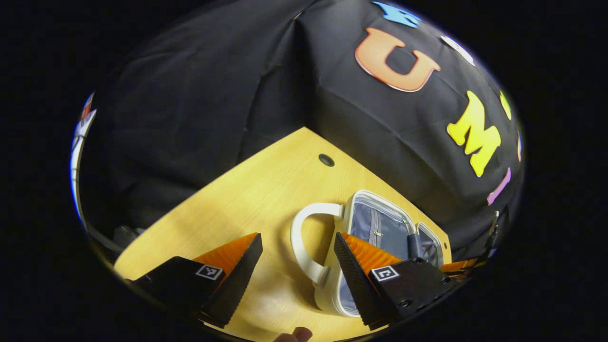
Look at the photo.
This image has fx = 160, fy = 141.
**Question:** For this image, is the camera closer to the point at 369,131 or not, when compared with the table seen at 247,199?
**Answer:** No

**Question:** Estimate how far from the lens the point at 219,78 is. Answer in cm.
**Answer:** About 27.5cm

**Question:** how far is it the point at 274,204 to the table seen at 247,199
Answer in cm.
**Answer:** About 4.5cm

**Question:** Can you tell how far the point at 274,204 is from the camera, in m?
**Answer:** About 0.235m

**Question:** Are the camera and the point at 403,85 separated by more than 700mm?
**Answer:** No

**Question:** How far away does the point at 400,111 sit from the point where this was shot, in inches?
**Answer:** About 13.4in

